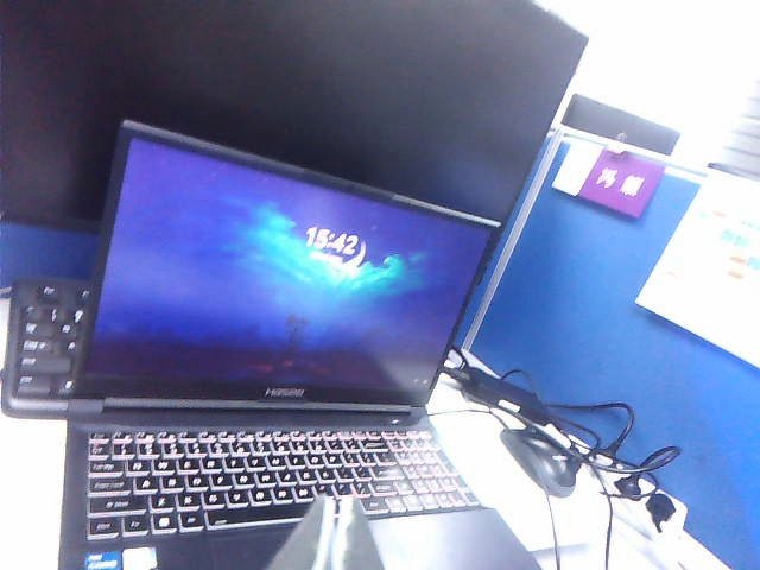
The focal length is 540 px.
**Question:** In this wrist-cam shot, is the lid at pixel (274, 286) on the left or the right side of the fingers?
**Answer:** Left

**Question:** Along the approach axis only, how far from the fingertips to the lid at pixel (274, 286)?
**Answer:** 35.3 centimeters

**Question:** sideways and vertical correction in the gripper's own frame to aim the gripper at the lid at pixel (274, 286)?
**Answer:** Left: 9.7 centimeters, then down: 15.3 centimeters

